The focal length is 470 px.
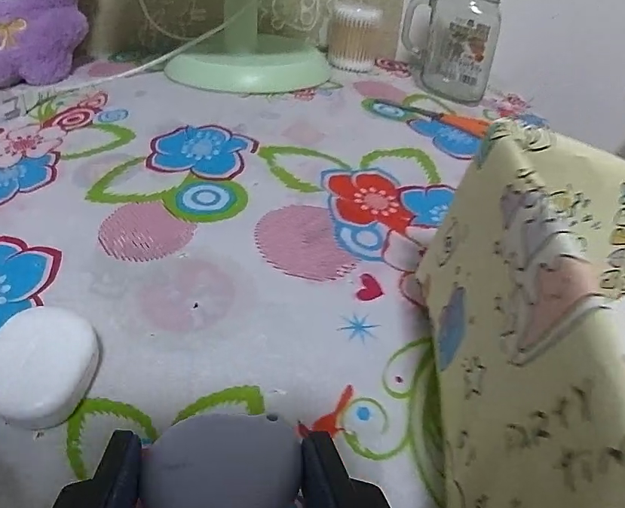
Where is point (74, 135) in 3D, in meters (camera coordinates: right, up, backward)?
(-0.183, 0.101, -0.326)

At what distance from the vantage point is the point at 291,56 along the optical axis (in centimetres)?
45.1

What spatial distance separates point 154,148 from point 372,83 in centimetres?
26.1

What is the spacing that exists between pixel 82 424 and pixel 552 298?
160mm

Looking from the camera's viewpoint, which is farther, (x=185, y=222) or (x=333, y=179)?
(x=333, y=179)

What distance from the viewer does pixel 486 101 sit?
1.670ft

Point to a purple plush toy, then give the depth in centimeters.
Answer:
[32, 7], 37.7 centimeters

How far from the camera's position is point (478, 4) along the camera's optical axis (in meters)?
0.41

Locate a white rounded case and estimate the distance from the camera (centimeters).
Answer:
(40, 369), 14.4 centimeters

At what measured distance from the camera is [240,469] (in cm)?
10.3

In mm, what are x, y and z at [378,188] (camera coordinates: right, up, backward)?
(44, 44, -303)

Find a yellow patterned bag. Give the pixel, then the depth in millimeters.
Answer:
(602, 354), 81 millimeters

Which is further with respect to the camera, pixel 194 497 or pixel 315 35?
pixel 315 35

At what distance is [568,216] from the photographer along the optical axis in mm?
179

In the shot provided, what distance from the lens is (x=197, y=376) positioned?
17.4 cm

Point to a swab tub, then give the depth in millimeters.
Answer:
(356, 38), 483 millimeters

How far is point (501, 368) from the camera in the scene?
12.3 cm

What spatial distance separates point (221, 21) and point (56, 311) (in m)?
0.47

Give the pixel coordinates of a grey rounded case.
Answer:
[221,482]

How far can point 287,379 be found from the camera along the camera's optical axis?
179 millimetres

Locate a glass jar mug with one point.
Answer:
(462,38)

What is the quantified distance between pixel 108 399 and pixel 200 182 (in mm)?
159

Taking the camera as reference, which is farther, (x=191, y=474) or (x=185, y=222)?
(x=185, y=222)
